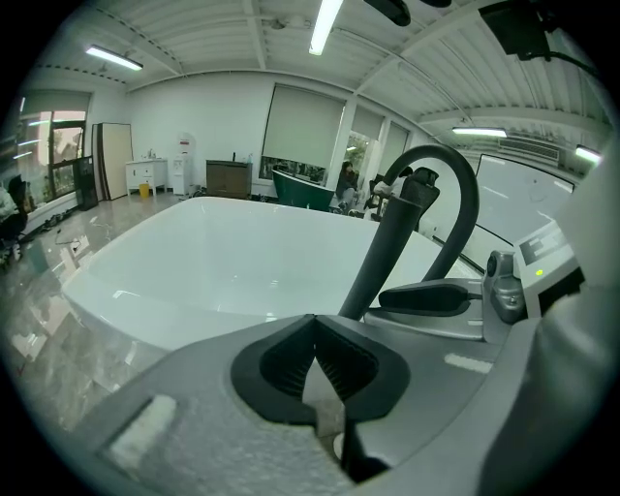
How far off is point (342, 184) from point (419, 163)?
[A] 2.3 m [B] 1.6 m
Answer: A
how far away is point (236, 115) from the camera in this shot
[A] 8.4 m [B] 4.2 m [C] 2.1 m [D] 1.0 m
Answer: C
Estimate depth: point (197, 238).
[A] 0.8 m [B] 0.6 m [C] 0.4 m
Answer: B
